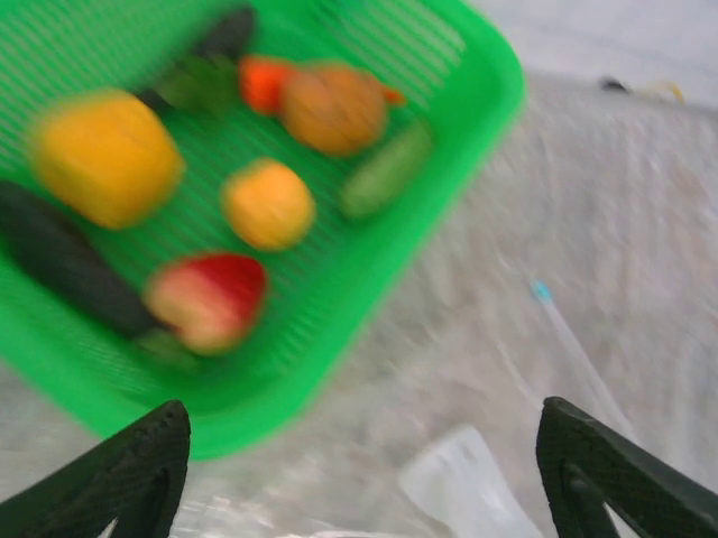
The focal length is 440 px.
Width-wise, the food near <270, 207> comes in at 6 cm.
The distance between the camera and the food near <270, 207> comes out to 27 cm.
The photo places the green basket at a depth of 37 cm.
